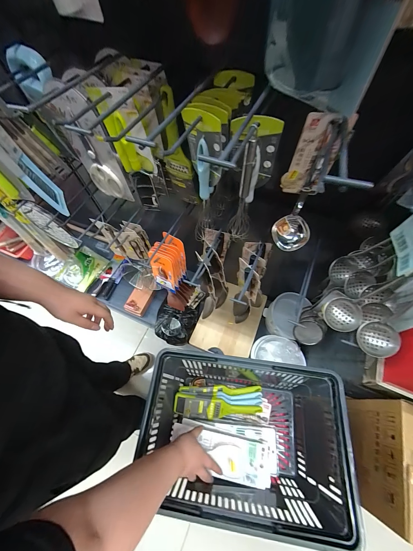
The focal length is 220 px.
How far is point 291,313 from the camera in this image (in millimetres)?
1064

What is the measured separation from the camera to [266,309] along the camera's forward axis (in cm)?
115.6

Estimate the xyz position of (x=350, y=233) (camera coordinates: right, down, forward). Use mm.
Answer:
(405, -118, 620)

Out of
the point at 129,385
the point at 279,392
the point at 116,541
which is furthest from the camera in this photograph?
the point at 129,385

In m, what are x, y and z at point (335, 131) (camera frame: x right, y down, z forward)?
(0.187, -0.209, 0.320)

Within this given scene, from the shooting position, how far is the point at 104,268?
1369 millimetres

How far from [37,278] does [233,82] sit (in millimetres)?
511

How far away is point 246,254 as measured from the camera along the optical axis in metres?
0.631

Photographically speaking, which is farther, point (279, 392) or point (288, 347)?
point (288, 347)

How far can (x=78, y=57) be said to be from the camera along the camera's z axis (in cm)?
48.9

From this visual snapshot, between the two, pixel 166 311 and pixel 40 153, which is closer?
pixel 40 153

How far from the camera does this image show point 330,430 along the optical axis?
0.714m

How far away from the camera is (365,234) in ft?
1.951

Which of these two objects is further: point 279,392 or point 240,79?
point 279,392

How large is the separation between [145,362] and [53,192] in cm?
95.1

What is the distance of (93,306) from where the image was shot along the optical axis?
458 millimetres

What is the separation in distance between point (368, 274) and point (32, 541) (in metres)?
0.640

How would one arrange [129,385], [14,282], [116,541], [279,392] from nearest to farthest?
[116,541] → [14,282] → [279,392] → [129,385]

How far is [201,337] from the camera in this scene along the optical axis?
3.827 ft

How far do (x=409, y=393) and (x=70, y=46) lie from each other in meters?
1.024

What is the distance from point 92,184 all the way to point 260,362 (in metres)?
0.997

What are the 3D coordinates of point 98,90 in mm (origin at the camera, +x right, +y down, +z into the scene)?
(-184, -316, 378)

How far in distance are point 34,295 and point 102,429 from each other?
0.398 meters
